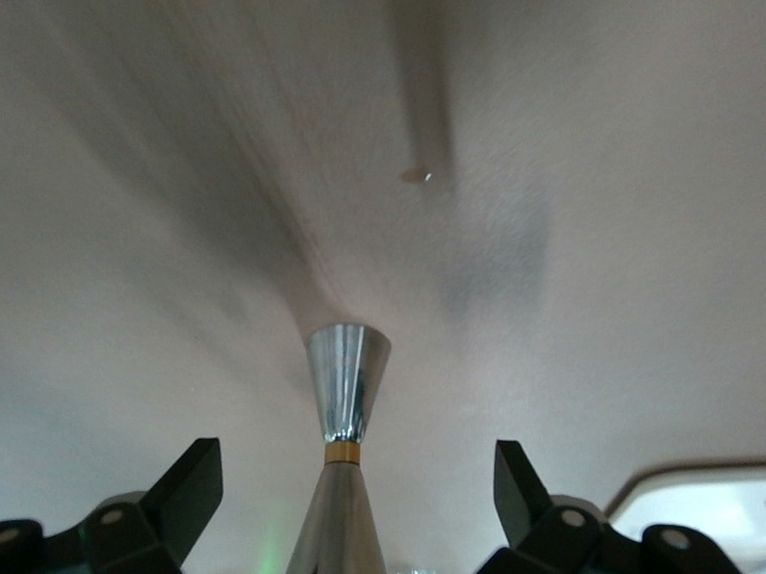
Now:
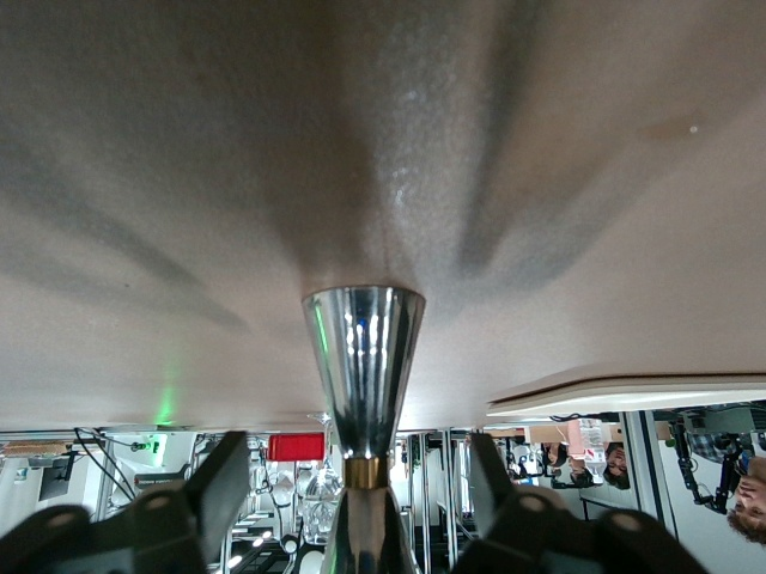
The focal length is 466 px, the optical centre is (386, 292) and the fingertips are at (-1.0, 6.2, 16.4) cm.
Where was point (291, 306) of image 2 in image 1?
[302, 355]
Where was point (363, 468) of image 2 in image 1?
[337, 448]
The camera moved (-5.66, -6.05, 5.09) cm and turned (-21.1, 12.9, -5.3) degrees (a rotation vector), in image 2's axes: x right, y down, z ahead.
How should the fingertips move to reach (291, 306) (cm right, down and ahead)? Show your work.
Same point in image 1: (302, 355)
Lens distortion: small
Corrected for the turn = (302, 355) rotated by (21.1, -12.9, 5.3) degrees = (185, 164)
Disparity in y = 164 - 306 = -142 px
Pixels from centre = 164 - 292 = -128 px
Depth = (focal length * move down - pixels from centre * move ahead) / disparity = (466 * (-6.05) - (-128) * 5.09) / (-142) = (-2819.3 - (-651.52)) / (-142) = -2167.78 / (-142) = 15.3 cm
Right of the camera = (x - centre x) * depth / focal length = (291 - 386) * 15.3 / 466 = -3.1 cm
Down from the camera = (y - centre y) * depth / focal length = (306 - 292) * 15.3 / 466 = 0.5 cm
From the fingertips = (right, down, depth) - fingertips = (-3.1, 0.5, 15.3) - (-1.0, 6.2, 16.4) = (-2.1, -5.7, -1.1) cm
Would closing now pinch that exact spot? no
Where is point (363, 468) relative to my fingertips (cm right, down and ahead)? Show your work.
Same point in image 1: (337, 448)
Lens distortion: small
Corrected for the turn = (337, 448) rotated by (21.1, -12.9, 5.3) degrees = (224, 264)
Disparity in y = 264 - 468 = -204 px
Pixels from centre = 264 - 292 = -28 px
Depth = (focal length * move down - pixels from centre * move ahead) / disparity = (466 * (-6.05) - (-28) * 5.09) / (-204) = (-2819.3 - (-142.52)) / (-204) = -2676.78 / (-204) = 13.1 cm
Right of the camera = (x - centre x) * depth / focal length = (363 - 386) * 13.1 / 466 = -0.6 cm
Down from the camera = (y - centre y) * depth / focal length = (468 - 292) * 13.1 / 466 = 4.9 cm
From the fingertips = (right, down, depth) - fingertips = (-0.6, 4.9, 13.1) - (-1.0, 6.2, 16.4) = (0.4, -1.3, -3.3) cm
Would closing now pinch that exact spot? maybe
